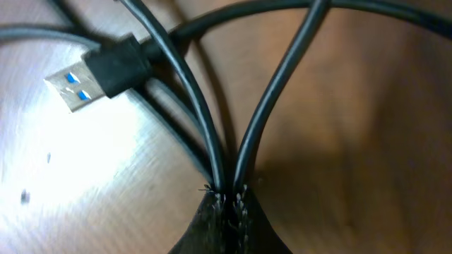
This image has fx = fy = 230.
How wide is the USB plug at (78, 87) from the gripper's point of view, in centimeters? About 1.7cm, judging by the image.
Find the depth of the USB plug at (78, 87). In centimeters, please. Depth: 8.5cm.
